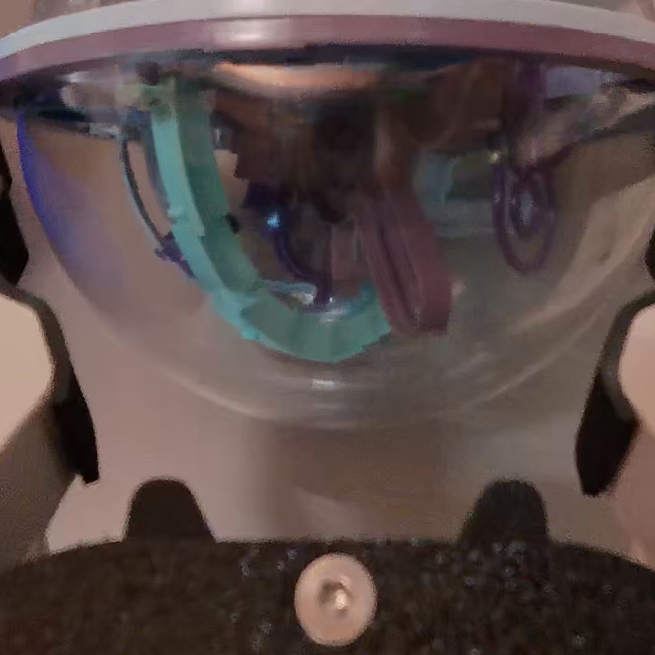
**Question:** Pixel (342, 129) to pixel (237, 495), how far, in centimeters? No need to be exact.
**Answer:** It's about 15 cm.

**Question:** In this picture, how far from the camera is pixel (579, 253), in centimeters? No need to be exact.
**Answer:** 12 cm.

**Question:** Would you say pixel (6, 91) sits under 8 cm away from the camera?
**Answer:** no

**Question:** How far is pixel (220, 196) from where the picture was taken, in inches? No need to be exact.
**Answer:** Roughly 4 in.

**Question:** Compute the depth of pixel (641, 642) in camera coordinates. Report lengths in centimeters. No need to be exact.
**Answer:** Pixel (641, 642) sits about 6 cm away.

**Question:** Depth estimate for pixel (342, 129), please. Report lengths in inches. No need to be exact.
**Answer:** Maybe 4 in.

